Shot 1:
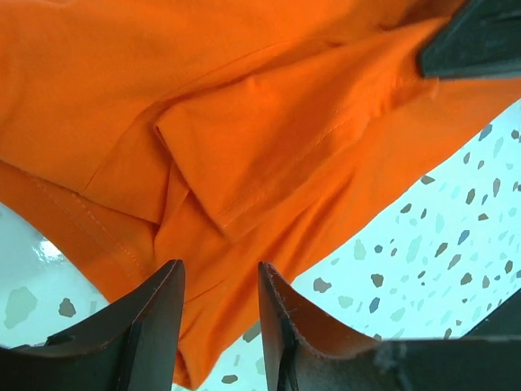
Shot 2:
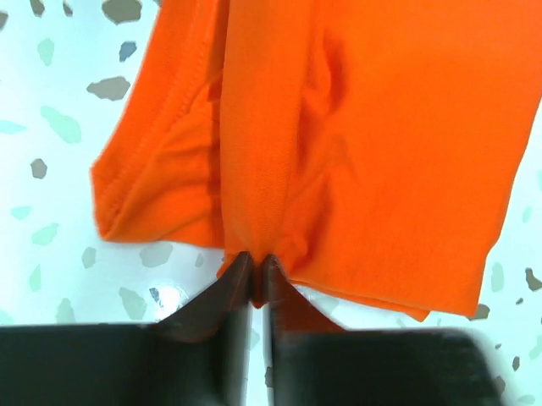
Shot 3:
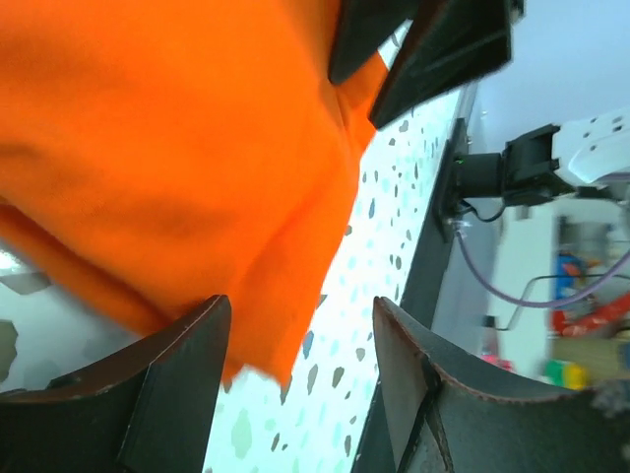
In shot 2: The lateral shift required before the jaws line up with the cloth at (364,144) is 5.6 cm right.
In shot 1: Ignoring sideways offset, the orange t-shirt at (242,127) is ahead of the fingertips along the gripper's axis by 8.0 cm.
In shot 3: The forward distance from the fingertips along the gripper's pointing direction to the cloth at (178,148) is 3.6 cm.
